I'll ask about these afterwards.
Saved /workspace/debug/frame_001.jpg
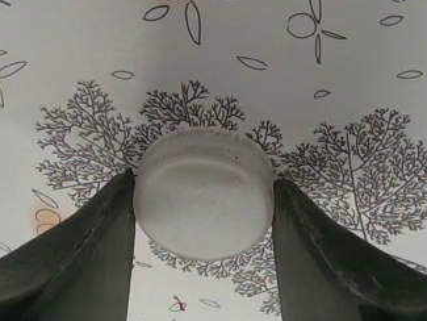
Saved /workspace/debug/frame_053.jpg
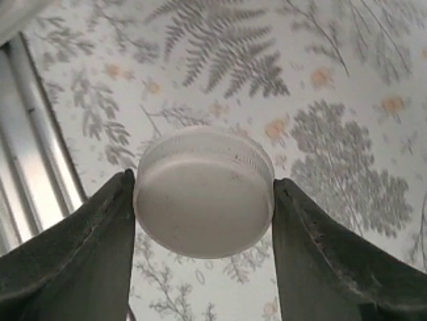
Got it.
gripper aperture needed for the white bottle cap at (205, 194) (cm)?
3.7
